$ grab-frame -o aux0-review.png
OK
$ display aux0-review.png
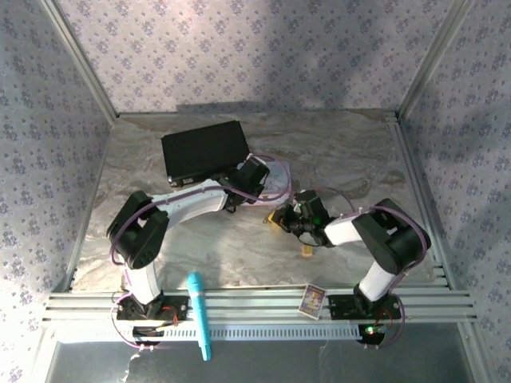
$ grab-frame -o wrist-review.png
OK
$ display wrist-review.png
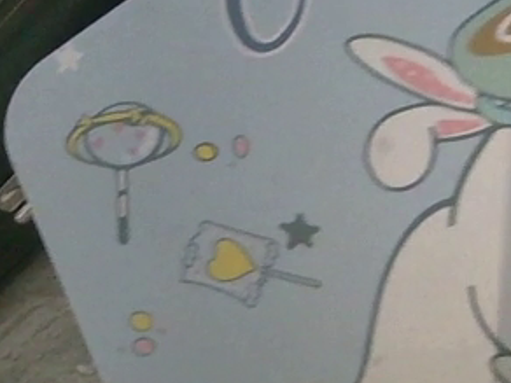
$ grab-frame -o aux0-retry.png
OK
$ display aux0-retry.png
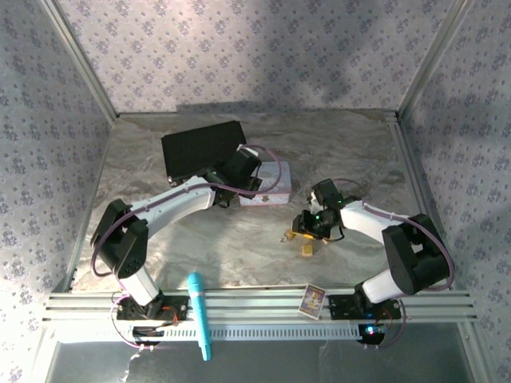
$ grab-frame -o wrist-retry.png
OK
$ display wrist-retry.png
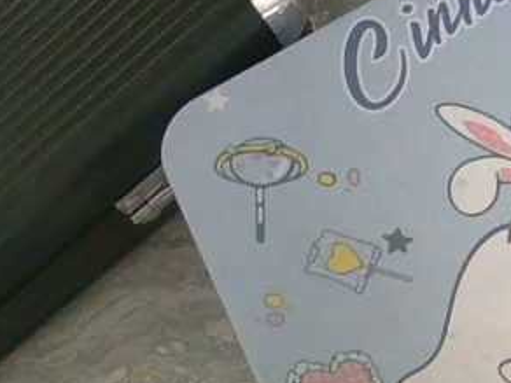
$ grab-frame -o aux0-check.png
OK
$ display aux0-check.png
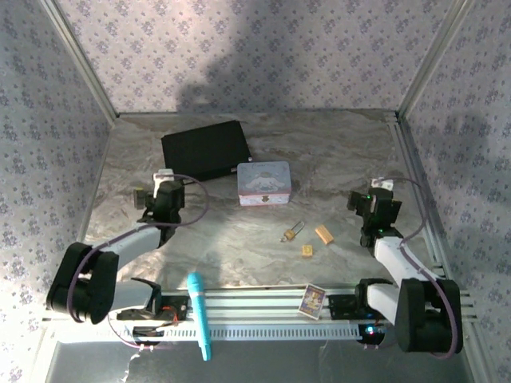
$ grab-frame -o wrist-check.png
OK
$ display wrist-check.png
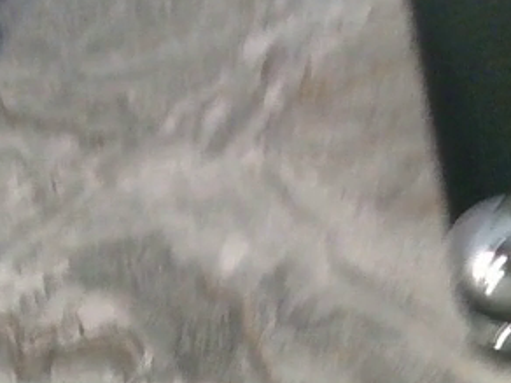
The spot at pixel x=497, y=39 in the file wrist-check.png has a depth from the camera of 16.8 cm.
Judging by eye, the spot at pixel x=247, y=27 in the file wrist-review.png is 11.8 cm from the camera.
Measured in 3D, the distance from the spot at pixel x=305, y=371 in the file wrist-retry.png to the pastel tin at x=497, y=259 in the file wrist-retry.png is 4.7 cm.
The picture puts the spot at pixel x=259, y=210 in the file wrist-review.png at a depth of 10.9 cm.
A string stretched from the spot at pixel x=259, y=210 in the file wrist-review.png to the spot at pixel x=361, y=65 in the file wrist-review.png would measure 2.8 cm.
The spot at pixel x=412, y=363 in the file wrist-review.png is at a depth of 9.7 cm.
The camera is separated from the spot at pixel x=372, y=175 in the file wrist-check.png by 23.9 cm.
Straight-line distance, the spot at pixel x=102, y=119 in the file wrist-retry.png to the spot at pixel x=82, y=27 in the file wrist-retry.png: 3.2 cm.
